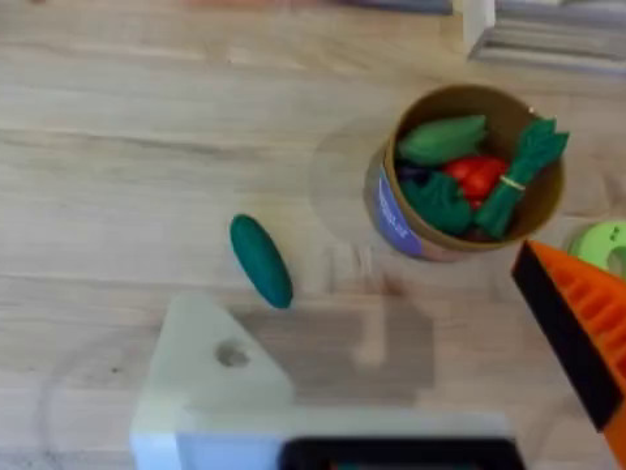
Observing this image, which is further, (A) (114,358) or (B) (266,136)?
(B) (266,136)

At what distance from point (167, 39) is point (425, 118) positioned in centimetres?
27.2

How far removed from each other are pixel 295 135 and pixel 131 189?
6.47 inches

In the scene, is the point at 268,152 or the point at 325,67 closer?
the point at 268,152

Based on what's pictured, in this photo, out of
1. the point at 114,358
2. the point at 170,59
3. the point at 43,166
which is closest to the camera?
the point at 114,358

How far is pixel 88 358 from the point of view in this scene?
0.39 meters

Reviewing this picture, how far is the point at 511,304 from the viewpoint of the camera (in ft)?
1.47

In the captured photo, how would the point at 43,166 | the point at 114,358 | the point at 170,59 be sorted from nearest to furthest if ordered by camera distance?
the point at 114,358, the point at 43,166, the point at 170,59

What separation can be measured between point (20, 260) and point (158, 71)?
220 mm

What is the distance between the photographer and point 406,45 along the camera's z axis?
0.51 meters

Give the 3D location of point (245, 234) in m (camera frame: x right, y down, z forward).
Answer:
(-0.058, -0.001, 0.405)

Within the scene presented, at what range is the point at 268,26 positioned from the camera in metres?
0.50

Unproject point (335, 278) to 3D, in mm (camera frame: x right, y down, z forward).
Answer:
(21, 40, 433)

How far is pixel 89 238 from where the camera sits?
416 mm

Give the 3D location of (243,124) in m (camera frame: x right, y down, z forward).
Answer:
(-0.068, -0.108, 0.462)

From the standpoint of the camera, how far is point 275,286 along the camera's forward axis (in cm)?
39.9

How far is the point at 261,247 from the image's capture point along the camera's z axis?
40.2 centimetres

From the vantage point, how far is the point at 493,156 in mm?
435

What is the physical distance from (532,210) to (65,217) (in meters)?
0.40

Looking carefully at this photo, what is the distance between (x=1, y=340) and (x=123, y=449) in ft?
0.45

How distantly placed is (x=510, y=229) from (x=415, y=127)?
115 mm

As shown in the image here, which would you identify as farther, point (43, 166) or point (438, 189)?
point (43, 166)

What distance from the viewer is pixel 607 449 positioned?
0.42 meters
